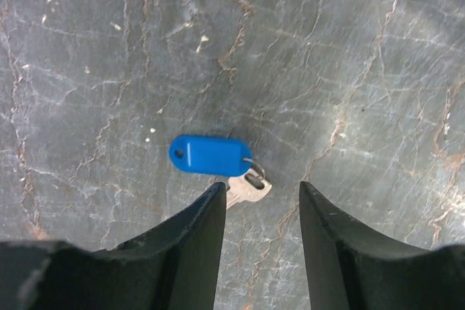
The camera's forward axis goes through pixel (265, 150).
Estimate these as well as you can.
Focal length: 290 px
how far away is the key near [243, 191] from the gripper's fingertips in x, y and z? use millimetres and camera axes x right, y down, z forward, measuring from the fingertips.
(-11, 7, 30)
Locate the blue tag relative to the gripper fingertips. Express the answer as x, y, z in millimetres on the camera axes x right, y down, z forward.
(-33, -16, 13)
